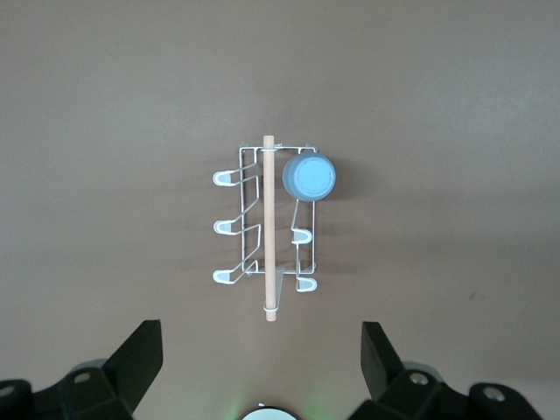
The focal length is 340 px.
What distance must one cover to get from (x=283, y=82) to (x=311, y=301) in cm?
39.9

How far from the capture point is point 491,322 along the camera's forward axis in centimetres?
63.2

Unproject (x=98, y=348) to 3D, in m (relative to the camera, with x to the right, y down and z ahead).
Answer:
(-0.378, 0.277, 0.690)

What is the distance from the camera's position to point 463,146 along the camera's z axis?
576mm

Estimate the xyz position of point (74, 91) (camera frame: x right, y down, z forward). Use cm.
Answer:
(-36.9, -21.7, 59.6)

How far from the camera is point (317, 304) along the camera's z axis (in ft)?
2.119

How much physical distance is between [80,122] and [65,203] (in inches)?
6.15

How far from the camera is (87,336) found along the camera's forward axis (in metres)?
0.686

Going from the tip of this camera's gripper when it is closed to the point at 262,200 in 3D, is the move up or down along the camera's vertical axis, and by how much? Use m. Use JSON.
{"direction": "up", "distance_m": 0.086}

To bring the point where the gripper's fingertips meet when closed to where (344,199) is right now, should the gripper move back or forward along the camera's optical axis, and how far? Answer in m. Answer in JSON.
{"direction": "forward", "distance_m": 0.441}

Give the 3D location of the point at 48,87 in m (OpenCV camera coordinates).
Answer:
(-0.416, -0.225, 0.597)

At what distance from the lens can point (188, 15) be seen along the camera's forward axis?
56.2 centimetres

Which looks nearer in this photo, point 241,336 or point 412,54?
point 412,54

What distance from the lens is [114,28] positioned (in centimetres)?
57.3

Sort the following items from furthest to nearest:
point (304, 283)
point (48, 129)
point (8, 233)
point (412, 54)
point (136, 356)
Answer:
point (8, 233) → point (48, 129) → point (412, 54) → point (304, 283) → point (136, 356)

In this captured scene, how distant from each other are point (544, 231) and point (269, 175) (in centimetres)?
51.6

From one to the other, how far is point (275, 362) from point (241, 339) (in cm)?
8.2

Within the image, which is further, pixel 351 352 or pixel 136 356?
pixel 351 352

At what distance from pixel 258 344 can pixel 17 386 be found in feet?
1.991

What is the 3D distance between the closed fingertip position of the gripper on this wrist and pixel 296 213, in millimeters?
453

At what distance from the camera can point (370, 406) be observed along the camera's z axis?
86 mm

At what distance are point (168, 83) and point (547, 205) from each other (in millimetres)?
693

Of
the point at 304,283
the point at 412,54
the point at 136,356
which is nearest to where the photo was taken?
the point at 136,356

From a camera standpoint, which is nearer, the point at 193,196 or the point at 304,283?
the point at 304,283

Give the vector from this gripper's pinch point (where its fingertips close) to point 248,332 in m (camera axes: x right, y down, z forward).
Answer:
(-0.056, 0.170, 0.501)

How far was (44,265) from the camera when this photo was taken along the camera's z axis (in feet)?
2.173

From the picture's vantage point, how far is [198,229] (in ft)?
2.072
